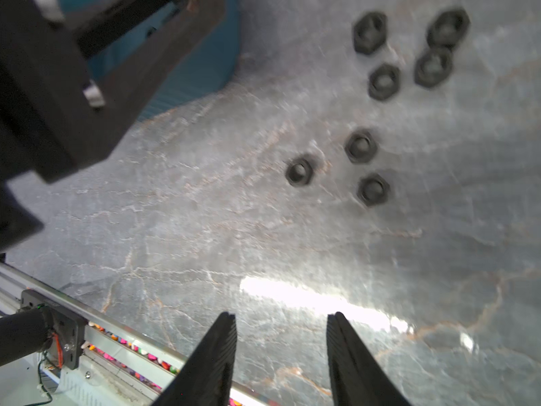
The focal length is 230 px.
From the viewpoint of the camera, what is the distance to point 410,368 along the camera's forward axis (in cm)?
15.5

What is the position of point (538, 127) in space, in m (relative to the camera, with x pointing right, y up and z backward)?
(0.157, 0.041, -0.126)

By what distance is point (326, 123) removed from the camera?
18.3cm

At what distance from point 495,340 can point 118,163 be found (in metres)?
0.404

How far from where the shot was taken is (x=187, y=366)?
6.8cm

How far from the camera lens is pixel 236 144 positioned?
223 millimetres

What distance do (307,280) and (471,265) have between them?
0.360 ft

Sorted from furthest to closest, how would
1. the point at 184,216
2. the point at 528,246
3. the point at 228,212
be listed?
the point at 184,216 → the point at 228,212 → the point at 528,246

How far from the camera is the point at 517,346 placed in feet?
0.427

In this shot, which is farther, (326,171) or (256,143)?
(256,143)

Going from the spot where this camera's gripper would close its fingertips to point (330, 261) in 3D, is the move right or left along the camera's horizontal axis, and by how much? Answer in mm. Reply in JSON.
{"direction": "right", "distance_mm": 44}

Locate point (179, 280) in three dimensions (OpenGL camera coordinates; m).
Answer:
(-0.101, -0.079, -0.256)

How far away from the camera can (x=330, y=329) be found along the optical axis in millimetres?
86

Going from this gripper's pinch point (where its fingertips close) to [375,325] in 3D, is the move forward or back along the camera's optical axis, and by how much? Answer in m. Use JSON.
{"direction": "forward", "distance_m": 0.069}

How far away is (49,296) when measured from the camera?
0.389m

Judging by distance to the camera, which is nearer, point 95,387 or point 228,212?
point 228,212

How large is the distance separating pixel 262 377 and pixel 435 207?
19.4 cm

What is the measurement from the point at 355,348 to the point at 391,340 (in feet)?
0.388

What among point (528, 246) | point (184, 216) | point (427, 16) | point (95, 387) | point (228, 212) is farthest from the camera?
point (95, 387)

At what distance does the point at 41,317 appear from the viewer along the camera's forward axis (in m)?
0.360

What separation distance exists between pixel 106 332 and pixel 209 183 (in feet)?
0.847

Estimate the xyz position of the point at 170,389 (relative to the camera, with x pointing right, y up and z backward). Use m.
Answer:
(-0.026, -0.046, -0.062)

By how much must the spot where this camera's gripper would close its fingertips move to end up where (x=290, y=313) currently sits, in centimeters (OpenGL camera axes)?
(1.4, -3.9, -9.9)

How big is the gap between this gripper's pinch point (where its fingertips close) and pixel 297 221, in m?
0.105

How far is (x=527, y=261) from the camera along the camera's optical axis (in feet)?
0.421

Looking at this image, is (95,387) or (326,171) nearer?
(326,171)

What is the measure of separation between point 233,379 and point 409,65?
289 mm
